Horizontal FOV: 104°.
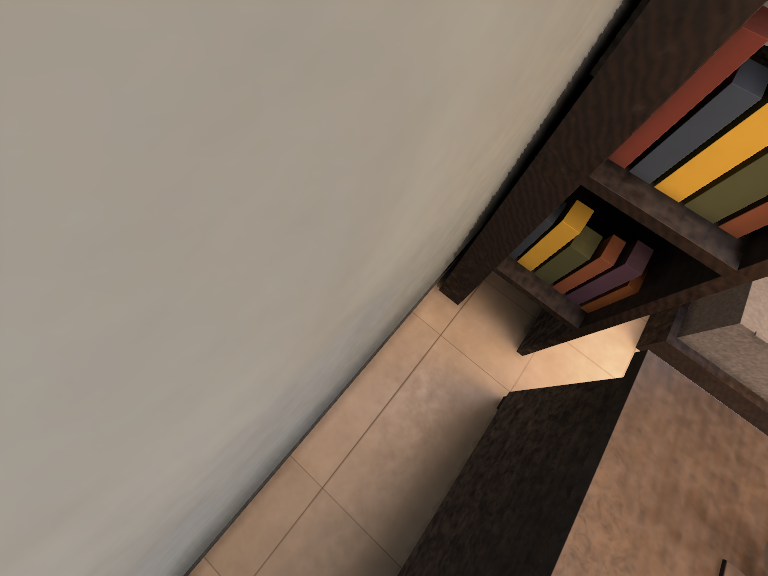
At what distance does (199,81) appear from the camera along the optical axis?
101mm

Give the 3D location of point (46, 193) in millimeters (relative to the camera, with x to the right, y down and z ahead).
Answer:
(-99, -28, 89)

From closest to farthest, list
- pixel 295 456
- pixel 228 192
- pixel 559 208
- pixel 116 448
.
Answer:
pixel 228 192 → pixel 116 448 → pixel 559 208 → pixel 295 456

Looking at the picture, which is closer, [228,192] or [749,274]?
[228,192]

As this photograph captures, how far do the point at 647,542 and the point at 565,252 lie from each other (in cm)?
98.4

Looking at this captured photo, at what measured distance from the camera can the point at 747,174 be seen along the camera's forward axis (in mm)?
782

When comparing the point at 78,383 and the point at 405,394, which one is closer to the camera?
the point at 78,383

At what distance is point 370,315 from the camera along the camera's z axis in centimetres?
73.5

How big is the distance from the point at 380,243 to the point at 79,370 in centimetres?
30.9

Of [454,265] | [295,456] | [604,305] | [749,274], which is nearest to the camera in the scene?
[749,274]

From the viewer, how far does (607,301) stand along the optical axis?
135.5 centimetres

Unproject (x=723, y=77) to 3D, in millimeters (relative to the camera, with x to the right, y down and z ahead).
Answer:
(787, -488, 697)

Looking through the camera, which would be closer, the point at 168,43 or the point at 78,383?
the point at 168,43

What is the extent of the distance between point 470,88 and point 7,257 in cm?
34.2

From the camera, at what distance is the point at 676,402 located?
0.89m

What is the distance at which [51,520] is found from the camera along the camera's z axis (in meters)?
0.20

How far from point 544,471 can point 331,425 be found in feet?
3.60

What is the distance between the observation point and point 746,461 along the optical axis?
0.84 metres

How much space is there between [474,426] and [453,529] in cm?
61.2

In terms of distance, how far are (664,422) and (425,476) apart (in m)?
1.19

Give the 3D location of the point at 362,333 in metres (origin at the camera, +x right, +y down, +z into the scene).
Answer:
(-0.059, 0.126, 0.831)

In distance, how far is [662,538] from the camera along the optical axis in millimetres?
749

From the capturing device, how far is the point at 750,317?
162.3 cm
